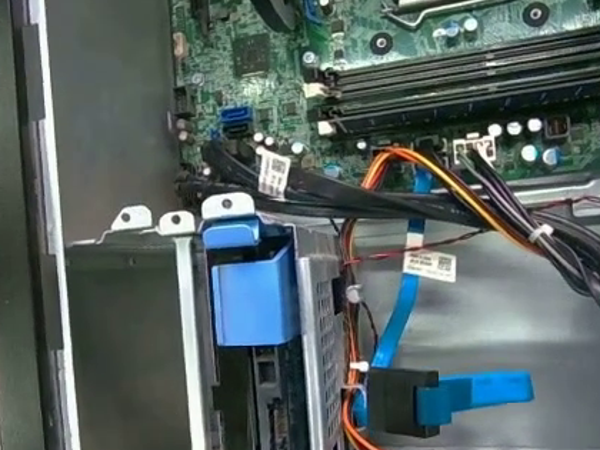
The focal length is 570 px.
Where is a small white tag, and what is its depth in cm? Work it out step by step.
Location: (425, 265)
Endpoints: (405, 259), (454, 269)
Span in pixels = sqrt((454 - 405)**2 + (269 - 259)**2) = 50 px
Actual span ~ 2.4 cm
Depth = focal length * actual span / span in pixels = 570 * 2.4 / 50 = 27.4 cm
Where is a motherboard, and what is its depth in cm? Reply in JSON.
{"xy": [333, 40], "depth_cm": 31.4}
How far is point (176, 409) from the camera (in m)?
0.312
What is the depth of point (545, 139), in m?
0.281
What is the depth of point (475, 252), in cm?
31.3
